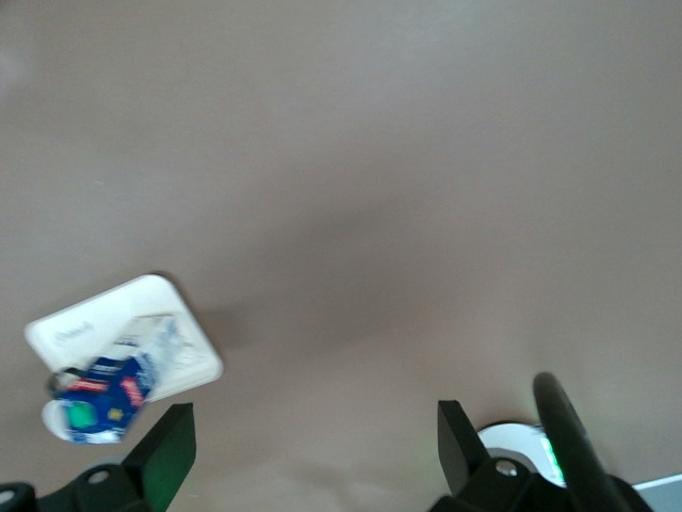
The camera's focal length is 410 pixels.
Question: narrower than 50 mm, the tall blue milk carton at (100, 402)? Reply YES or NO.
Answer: NO

